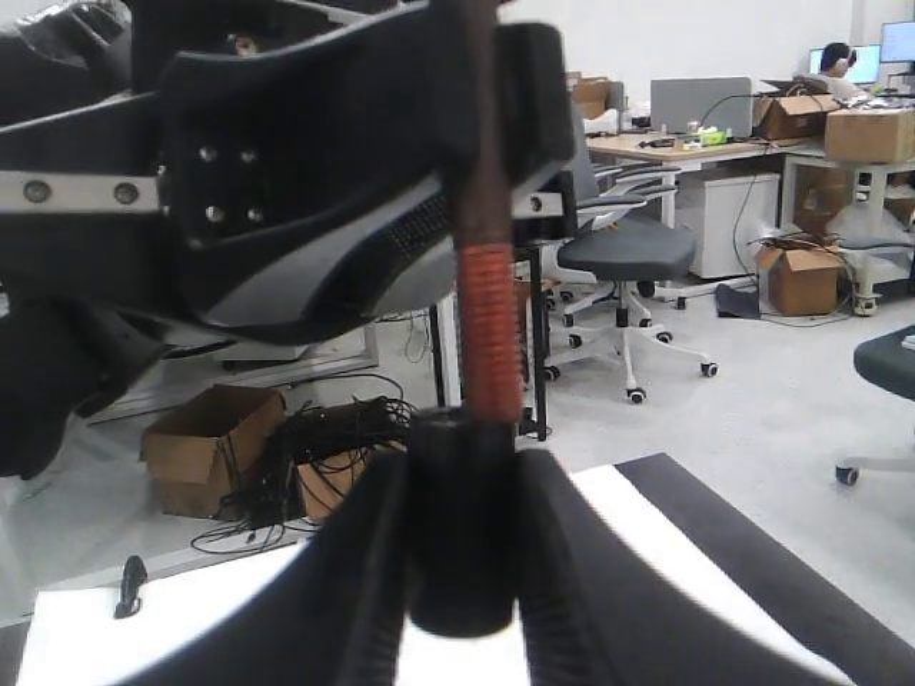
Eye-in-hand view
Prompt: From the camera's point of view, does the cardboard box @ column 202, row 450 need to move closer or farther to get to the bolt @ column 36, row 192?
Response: closer

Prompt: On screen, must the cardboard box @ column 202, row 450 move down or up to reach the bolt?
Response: up

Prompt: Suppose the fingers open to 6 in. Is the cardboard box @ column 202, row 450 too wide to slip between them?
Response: yep

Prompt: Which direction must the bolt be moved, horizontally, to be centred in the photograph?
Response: right

